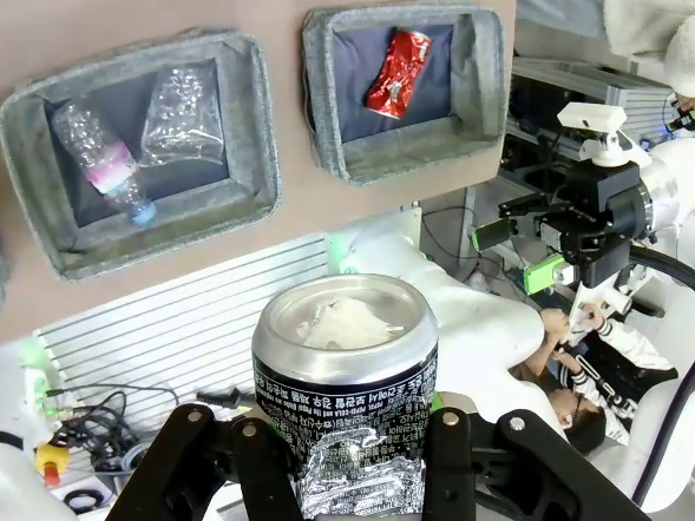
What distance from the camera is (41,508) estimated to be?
373 mm

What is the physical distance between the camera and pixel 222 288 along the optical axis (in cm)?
77.8

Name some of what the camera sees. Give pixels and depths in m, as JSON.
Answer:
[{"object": "can", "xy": [343, 367], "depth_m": 0.095}]

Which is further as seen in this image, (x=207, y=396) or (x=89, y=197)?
(x=207, y=396)

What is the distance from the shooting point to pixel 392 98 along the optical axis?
0.548 metres

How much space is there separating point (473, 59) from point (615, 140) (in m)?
0.293

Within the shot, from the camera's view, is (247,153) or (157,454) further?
(247,153)

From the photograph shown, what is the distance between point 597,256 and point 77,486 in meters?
1.506

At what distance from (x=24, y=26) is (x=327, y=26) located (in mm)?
345

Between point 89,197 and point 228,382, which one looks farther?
point 228,382

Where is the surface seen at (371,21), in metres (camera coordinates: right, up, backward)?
(0.030, 0.315, -0.504)

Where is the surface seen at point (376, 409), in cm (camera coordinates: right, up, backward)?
(0.7, -3.6, -9.9)

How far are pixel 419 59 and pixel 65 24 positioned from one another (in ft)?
1.453

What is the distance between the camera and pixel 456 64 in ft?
1.973

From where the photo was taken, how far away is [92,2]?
1.117 ft

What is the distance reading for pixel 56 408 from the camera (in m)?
0.641

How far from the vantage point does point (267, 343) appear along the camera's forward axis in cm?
10.4

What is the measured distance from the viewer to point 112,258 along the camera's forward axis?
0.438 meters
